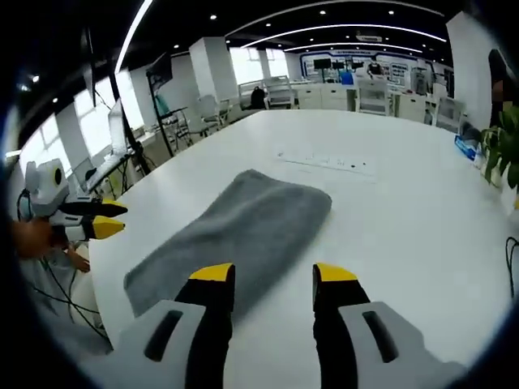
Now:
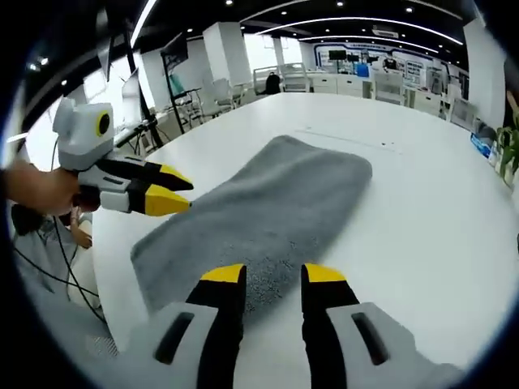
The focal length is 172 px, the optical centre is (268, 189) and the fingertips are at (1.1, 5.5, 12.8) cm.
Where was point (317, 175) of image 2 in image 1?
[275, 212]
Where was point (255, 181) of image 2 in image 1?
[219, 221]
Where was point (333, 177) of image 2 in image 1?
[290, 214]
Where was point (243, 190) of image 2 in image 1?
[208, 231]
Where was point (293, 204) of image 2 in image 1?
[254, 240]
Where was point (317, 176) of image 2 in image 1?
[275, 213]
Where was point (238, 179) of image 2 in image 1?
[205, 218]
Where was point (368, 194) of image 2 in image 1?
[330, 224]
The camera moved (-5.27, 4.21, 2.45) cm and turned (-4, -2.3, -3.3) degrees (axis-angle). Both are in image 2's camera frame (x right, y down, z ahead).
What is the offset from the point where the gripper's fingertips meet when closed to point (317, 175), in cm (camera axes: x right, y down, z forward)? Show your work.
Match in image 1: (275, 212)
Lens distortion: small
Without the rotation = (275, 212) rotated by (4, 2.3, 3.3) degrees = (281, 200)
Parallax in x = 281 - 317 = -36 px
Pixels from centre = 281 - 268 = 13 px
Depth = (focal length * move right - pixels from centre * move ahead) / parallax = (172 * (-5.27) - 13 * 2.45) / (-36) = (-906.44 - 31.85) / (-36) = -938.29 / (-36) = 26.1 cm
Right of the camera: about 7.7 cm
Down from the camera: about -2.2 cm
From the fingertips = (right, down, depth) - fingertips = (7.7, -2.2, 26.1) - (1.1, 5.5, 12.8) = (6.6, -7.7, 13.3) cm
If I closed now, would that point be between the fingertips? no
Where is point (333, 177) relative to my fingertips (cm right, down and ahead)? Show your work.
Match in image 1: (290, 214)
Lens distortion: too large to triangulate
Estimated depth: about 24.9 cm
Right of the camera: about 10.0 cm
Down from the camera: about -1.8 cm
From the fingertips = (right, down, depth) - fingertips = (10.0, -1.8, 24.9) - (1.1, 5.5, 12.8) = (8.9, -7.3, 12.1) cm
If I closed now, would that point be between the fingertips? no
